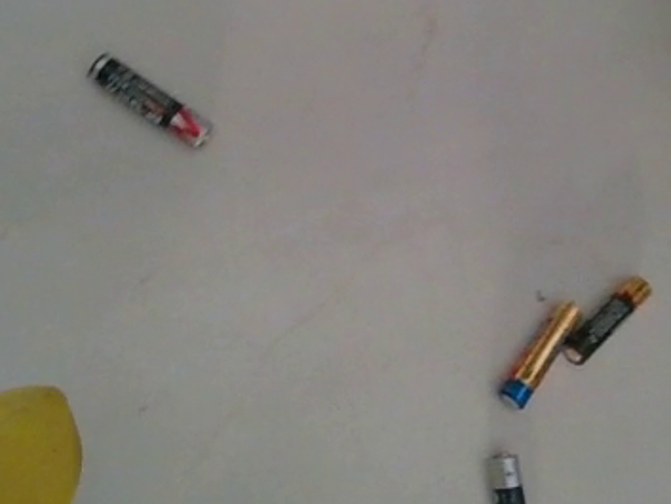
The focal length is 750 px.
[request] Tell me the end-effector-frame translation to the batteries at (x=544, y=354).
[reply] right: 3.6 cm, down: 11.0 cm, forward: 13.7 cm
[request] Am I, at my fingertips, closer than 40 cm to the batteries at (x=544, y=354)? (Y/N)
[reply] Y
